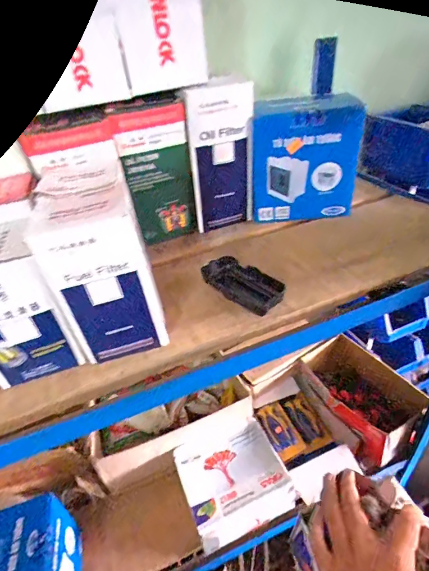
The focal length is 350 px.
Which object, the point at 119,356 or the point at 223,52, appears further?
the point at 223,52

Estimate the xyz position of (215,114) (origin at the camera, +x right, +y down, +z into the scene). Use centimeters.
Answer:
(0.1, -22.7, 46.7)

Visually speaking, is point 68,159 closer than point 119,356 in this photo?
No

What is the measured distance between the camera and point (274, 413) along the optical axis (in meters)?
0.847

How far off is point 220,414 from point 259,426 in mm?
89

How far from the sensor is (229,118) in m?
0.470

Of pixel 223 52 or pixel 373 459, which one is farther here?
pixel 223 52

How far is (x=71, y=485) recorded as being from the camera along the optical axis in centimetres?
72.8

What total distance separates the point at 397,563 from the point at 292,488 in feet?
1.311

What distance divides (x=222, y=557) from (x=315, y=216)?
2.228 ft

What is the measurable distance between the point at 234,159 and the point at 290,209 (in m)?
0.124

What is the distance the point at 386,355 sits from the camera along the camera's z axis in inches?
46.08

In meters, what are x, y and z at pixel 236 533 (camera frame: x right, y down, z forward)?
(0.041, 0.472, 0.669)

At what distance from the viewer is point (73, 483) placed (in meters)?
0.731

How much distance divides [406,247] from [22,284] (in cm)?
58.9

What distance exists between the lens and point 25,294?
314 millimetres

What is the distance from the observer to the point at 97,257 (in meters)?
0.306

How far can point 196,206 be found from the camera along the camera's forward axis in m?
0.554

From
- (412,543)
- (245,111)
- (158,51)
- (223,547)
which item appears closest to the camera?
(412,543)

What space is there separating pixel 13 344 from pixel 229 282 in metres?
0.247

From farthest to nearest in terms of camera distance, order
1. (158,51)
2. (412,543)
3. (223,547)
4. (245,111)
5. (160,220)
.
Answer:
(223,547) > (160,220) > (245,111) > (158,51) > (412,543)

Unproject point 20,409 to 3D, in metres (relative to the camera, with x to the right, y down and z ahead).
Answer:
(-0.190, 0.121, 0.345)

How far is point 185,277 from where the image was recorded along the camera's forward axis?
1.622ft
